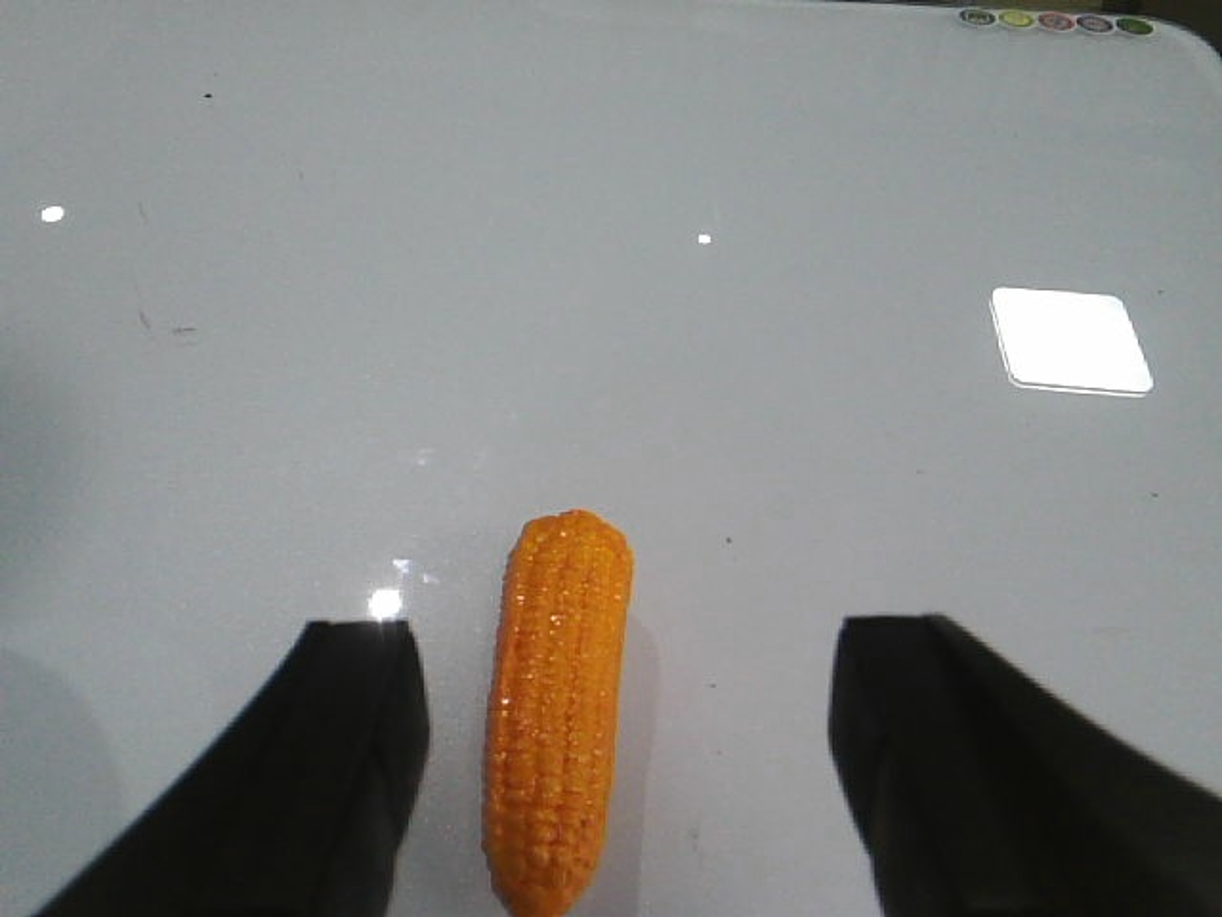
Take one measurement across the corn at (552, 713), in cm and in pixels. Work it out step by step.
Actual span ≈ 4.0 cm
Opposite edges: (490, 708), (616, 719)
Span in the image = √((616 − 490)² + (719 − 708)²) = 126 px
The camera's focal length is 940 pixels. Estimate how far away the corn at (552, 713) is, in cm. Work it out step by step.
Distance from the camera = focal length × actual span ÷ span in the image = 940 × 4.0 ÷ 126 = 29.8 cm
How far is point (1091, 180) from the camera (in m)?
0.56
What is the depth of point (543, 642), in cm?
30.5
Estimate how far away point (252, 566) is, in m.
0.37
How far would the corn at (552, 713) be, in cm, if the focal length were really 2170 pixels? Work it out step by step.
Distance from the camera = focal length × actual span ÷ span in the image = 2170 × 4.0 ÷ 126 = 68.9 cm
